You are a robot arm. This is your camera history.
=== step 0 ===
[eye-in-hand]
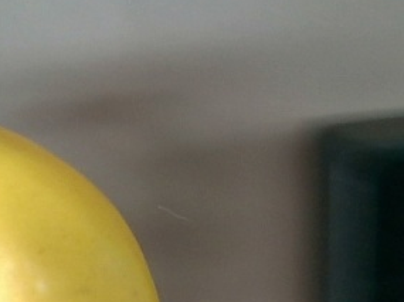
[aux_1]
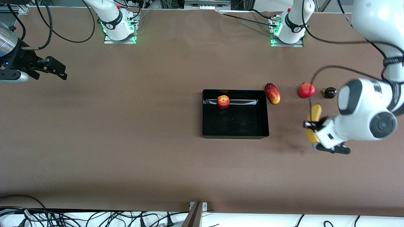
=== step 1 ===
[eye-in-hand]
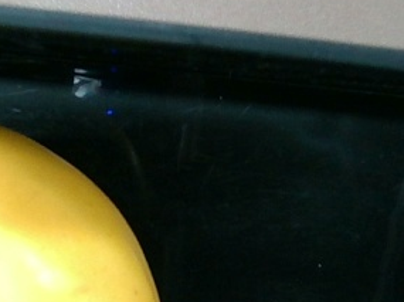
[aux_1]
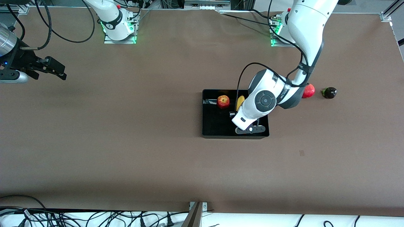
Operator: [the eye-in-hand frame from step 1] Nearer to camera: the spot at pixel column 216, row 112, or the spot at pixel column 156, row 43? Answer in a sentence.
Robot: The spot at pixel column 156, row 43 is the nearer one.
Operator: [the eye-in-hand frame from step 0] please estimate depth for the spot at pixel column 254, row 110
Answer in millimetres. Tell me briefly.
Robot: Around 351 mm.
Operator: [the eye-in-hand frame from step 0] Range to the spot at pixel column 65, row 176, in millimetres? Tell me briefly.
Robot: Roughly 127 mm from the viewpoint.
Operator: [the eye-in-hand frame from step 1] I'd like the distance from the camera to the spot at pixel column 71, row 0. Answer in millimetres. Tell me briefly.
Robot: Depth: 166 mm.
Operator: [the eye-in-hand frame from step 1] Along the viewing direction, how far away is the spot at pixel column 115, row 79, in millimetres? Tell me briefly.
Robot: 199 mm.
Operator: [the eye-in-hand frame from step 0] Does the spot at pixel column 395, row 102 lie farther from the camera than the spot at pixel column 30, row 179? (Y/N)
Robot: Y.
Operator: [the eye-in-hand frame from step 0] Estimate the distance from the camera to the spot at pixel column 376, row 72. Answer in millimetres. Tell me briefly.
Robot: Depth: 355 mm.
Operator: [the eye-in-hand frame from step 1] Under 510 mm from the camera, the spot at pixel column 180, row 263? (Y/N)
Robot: Y.
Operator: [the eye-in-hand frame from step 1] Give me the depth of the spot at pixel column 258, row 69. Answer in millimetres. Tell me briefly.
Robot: Close to 184 mm.
